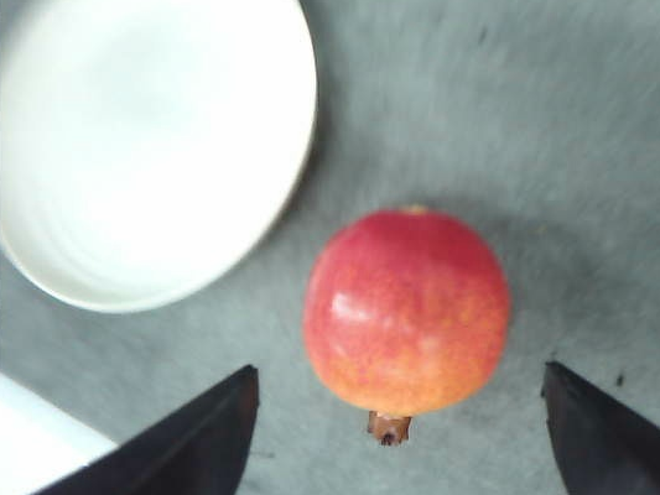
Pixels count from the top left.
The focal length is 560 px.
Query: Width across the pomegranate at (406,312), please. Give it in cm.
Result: 7.5
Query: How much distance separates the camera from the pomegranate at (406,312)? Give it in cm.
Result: 17.7
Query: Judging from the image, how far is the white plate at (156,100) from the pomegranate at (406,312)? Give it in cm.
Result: 21.7
